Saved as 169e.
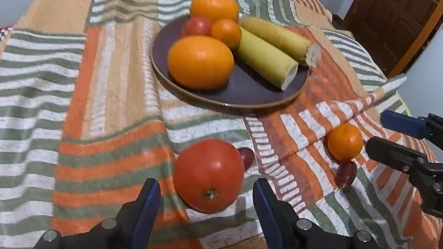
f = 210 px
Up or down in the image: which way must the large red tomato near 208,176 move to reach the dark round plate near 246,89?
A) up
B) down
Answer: A
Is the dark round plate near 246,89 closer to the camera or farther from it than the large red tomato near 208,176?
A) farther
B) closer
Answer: A
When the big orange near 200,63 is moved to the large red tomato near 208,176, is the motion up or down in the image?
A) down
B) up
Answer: A
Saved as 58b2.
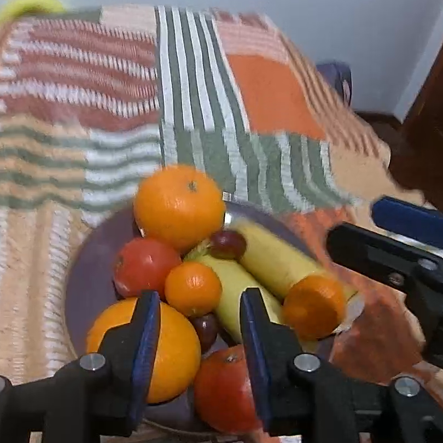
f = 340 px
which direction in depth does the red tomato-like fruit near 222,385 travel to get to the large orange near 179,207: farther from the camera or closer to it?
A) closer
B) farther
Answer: B
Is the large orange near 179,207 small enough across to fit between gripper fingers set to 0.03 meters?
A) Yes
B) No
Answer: B
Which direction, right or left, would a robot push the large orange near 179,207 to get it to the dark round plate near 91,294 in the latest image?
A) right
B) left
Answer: B
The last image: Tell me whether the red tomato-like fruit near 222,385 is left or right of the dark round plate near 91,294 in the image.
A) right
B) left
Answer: A
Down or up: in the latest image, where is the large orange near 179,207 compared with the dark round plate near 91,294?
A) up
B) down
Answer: A
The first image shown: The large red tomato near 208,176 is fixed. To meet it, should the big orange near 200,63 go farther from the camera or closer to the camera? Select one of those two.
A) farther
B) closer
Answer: B
